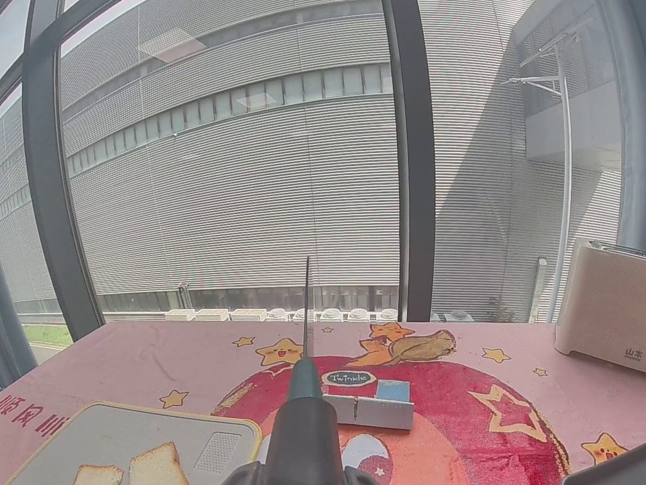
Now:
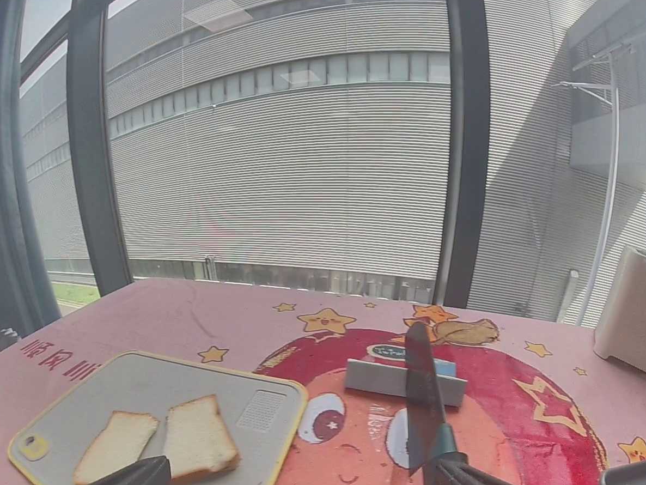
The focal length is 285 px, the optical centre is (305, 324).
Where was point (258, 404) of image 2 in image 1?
[215, 447]
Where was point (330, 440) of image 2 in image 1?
hidden
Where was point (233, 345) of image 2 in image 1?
[193, 387]
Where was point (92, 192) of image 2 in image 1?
[55, 235]
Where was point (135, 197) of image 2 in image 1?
[98, 237]
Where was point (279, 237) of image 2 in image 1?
[241, 266]
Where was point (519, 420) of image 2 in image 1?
[474, 434]
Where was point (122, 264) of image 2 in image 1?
[91, 304]
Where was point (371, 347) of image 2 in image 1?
[326, 376]
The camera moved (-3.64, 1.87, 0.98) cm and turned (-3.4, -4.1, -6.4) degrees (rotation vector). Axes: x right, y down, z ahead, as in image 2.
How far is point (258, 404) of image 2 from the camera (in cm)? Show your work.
Same point in image 1: (215, 447)
Lens distortion: too large to triangulate
Estimated depth ~ 25.9 cm
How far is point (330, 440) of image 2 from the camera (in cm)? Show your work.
Same point in image 1: hidden, so can't triangulate
Estimated depth ~ 22.4 cm
